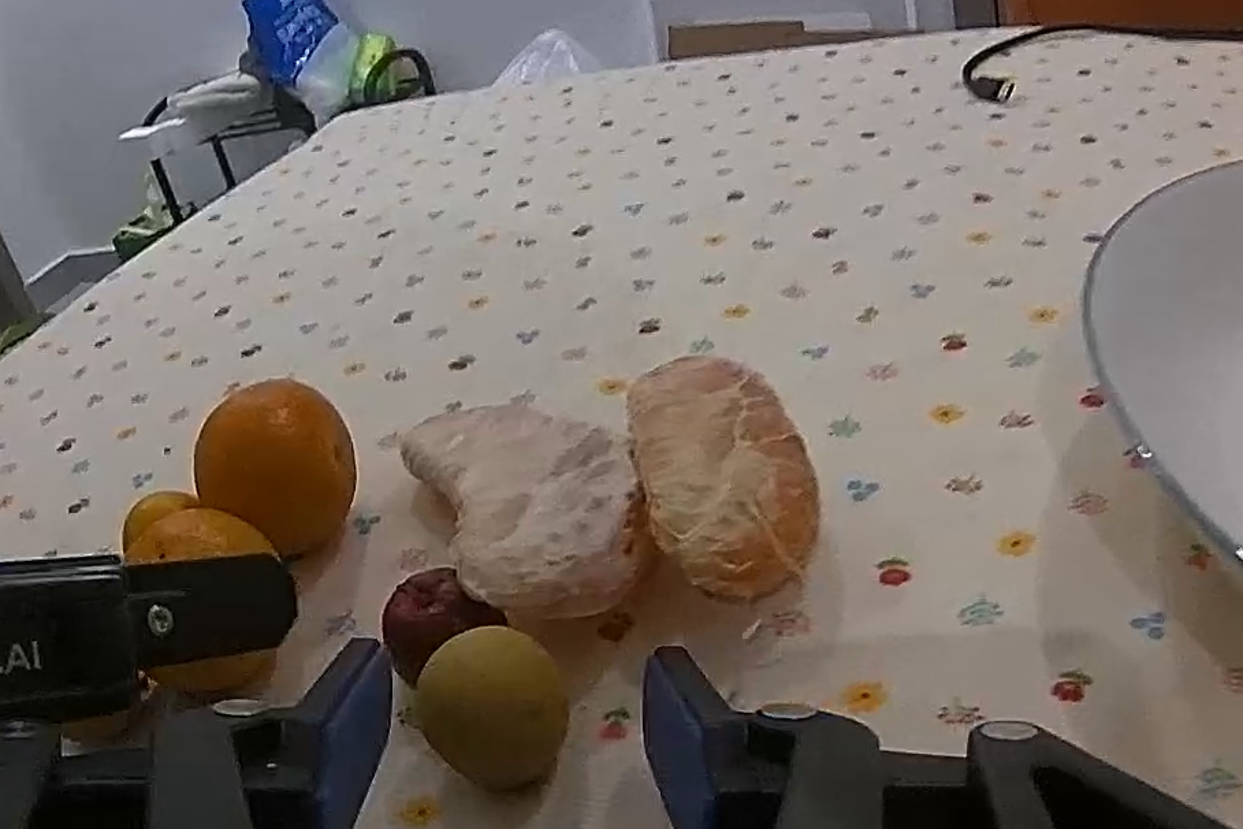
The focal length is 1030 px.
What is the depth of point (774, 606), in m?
0.198
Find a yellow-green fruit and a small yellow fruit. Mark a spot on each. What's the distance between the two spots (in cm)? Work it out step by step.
Yellow-green fruit: pixel (488, 692), depth ≈ 16.5 cm
Small yellow fruit: pixel (146, 508), depth ≈ 23.0 cm
Gap in the image plane ≈ 8.6 cm
Depth gap = 23.0 - 16.5 = 6.5 cm
Distance = √(gap in the image plane² + depth gap²) = √(8.6² + 6.5²) = 10.8 cm
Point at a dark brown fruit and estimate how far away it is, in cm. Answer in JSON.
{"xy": [428, 606], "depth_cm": 19.5}
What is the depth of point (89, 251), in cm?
269.4
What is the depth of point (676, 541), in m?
0.190
